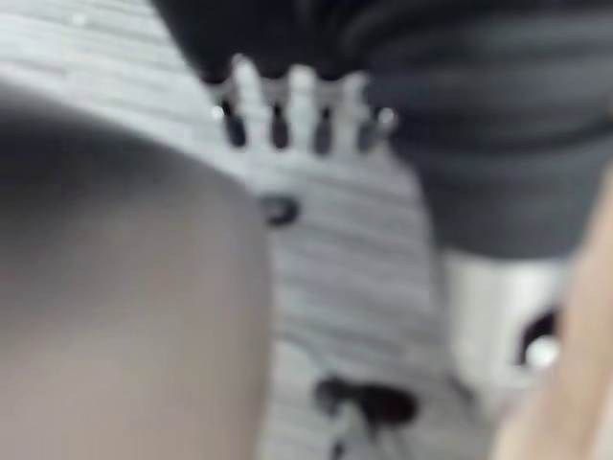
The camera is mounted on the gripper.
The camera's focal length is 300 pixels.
How far does the camera sit from the surface at (194,199), in cm? Round it.
12
depth from camera for the surface at (467,235)
Use cm. Round it.
12
Less than 4 centimetres between the lens and the surface at (136,354)?
No.
Checking: how far is the surface at (194,199) from the surface at (550,187), in cm? Round it.
13
Could you estimate how far the surface at (530,225) is from the camera, in cm? Round it.
11
Less than 19 centimetres from the camera: is that where the surface at (174,380) is?
Yes.
